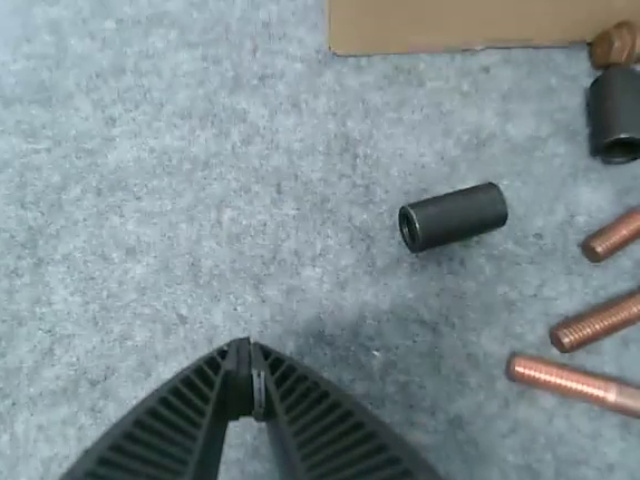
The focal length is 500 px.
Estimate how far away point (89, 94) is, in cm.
23.4
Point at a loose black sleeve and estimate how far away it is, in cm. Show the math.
Location: (454, 217)
Endpoints: (446, 193), (460, 241)
Size in the image = sqrt((460 - 446)**2 + (241 - 193)**2) = 50 px
Real size ~ 1.8 cm
Distance from the camera = focal length * real size / size in the image = 500 * 1.8 / 50 = 18.0 cm
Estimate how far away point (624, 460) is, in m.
0.153
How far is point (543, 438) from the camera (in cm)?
15.8
